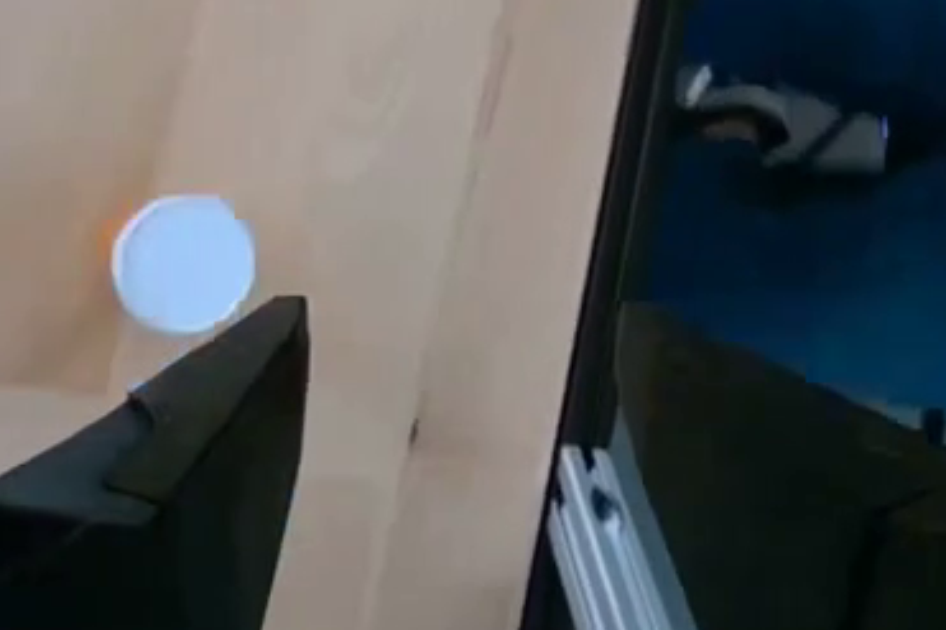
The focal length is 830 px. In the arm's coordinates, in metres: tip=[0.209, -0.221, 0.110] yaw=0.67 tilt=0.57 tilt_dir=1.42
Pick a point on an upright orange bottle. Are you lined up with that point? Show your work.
Upright orange bottle: at (187, 269)
Where the gripper would land: (239, 277)
Offset right in the image ≈ -0.026 m
Offset up in the image ≈ 0.006 m
Image right, in the arm's axes = (cos(yaw), sin(yaw)) = (cos(0.67), sin(0.67)) = (0.784, 0.621)
Image up, in the arm's axes = (-sin(yaw), cos(yaw)) = (-0.621, 0.784)
Move = offset right × image right + offset up × image up = -0.026 × (0.784, 0.621) + 0.006 × (-0.621, 0.784) = (-0.024, -0.011) m
Target = tip + move = (0.209, -0.221) + (-0.024, -0.011) = (0.185, -0.232) m
Distance to move = √((-0.024)² + (-0.011)²) = 0.026 m
Lined up (within 0.02 m)? 0.026 ≥ 0.02, so no
